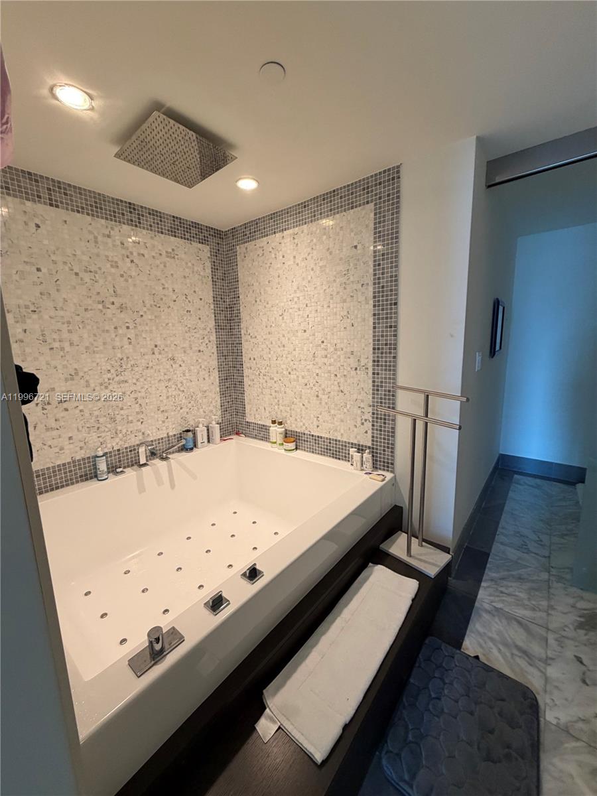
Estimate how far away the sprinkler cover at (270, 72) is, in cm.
109.3
